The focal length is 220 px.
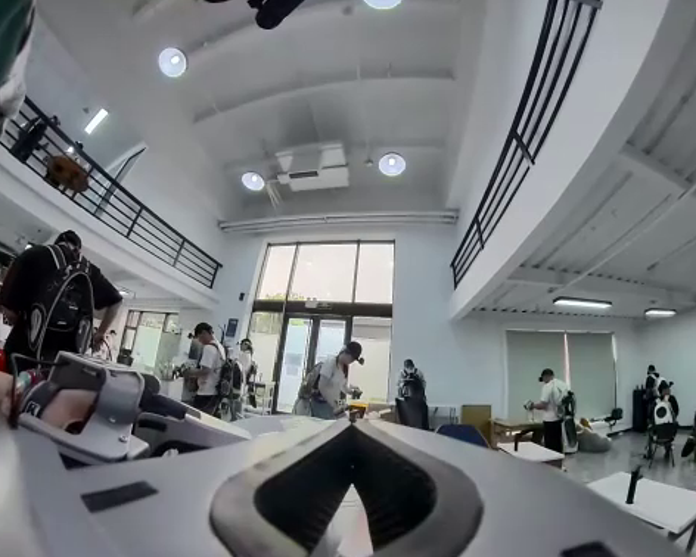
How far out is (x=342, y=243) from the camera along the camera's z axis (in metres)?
5.48

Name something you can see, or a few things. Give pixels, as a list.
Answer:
- tall windows [320,314]

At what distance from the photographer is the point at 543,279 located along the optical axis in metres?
2.22

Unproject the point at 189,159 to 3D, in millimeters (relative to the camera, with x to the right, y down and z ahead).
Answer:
(-3639, -2844, 4350)

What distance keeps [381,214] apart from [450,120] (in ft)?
7.75

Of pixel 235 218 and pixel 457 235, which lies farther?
pixel 235 218

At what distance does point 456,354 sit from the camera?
12.066 ft

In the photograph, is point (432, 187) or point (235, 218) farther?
point (235, 218)

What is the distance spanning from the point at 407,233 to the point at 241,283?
410.7cm

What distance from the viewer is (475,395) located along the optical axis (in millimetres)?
3278

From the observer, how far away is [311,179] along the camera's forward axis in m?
4.55

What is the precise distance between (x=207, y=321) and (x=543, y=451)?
6376 mm

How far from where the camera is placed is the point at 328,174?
14.521 ft

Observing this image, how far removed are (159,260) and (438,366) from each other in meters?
5.75

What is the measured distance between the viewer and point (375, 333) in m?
4.47

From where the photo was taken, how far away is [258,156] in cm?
491.4

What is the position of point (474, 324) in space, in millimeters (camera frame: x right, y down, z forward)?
(2420, 844, 3832)

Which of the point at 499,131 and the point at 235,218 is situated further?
the point at 235,218
